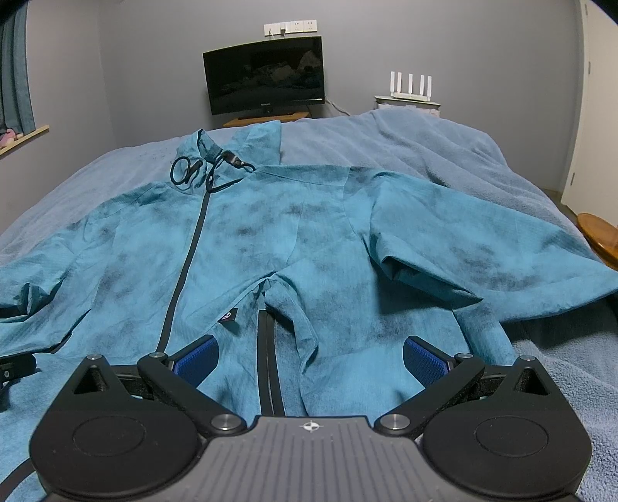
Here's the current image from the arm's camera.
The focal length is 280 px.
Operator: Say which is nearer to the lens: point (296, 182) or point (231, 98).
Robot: point (296, 182)
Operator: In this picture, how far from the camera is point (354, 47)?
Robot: around 158 cm
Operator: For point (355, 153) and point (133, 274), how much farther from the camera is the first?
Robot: around 28 cm
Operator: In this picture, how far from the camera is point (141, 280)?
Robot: around 37 cm
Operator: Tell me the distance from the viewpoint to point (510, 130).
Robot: around 172 cm
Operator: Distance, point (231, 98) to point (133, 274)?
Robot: around 184 cm
